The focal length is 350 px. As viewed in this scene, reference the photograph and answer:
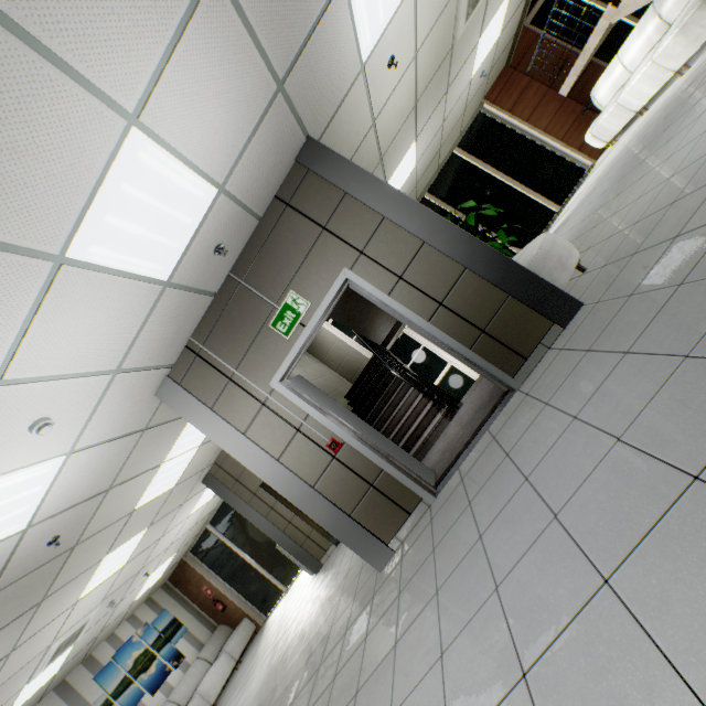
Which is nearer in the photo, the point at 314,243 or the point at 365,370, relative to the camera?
the point at 314,243

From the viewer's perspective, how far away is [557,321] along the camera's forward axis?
3.41 meters

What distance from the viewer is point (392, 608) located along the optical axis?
116 inches

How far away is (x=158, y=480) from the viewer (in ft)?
19.3

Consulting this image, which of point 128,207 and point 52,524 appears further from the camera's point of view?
point 52,524

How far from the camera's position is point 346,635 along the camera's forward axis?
3.51 meters

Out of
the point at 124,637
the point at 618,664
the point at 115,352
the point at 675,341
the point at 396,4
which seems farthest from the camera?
the point at 124,637

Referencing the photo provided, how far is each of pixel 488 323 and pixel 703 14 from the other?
5.94 m

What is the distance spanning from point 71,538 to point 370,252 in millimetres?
5247

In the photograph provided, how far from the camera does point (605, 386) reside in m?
2.16

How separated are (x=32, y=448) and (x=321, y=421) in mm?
2578

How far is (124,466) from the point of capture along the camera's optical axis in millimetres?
4641

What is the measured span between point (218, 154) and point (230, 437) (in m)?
2.87

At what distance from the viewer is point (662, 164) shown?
12.7 ft

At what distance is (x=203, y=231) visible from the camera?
3.29 m

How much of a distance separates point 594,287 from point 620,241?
63 centimetres

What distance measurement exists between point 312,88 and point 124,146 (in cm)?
201

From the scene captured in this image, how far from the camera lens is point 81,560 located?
17.1ft

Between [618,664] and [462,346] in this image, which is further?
[462,346]

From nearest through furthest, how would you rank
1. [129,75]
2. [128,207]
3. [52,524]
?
[129,75] < [128,207] < [52,524]

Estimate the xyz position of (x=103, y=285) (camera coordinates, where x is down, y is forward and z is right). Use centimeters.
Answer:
(-52, 270, -191)

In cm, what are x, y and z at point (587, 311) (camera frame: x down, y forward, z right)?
(-37, 317, 210)

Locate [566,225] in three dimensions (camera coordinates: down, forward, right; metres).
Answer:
(-2.50, 6.92, 4.18)
